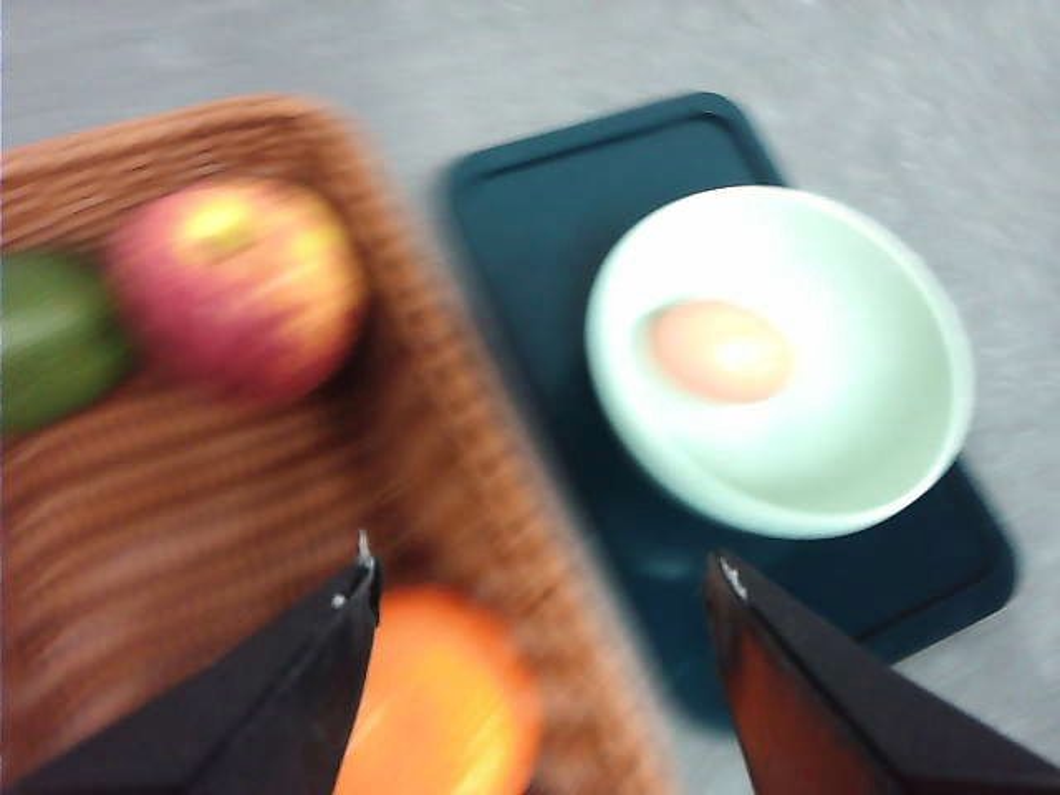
The arm must reach the green fruit located at x=63, y=343, starting from the egg located at x=716, y=348; which direction across the image is that, right or left?
Left.
If a tracker's offset is estimated x minus true x (rightward positive), and it put the estimate on the egg located at x=716, y=348 when the truth was the green fruit located at x=63, y=343, is the offset positive or negative?
Positive.
Which side of the frame, right or left, is free of the red apple?
Right.
As a diptych made by cutting this image in two, which panel shows the red apple, right or left?
Left.
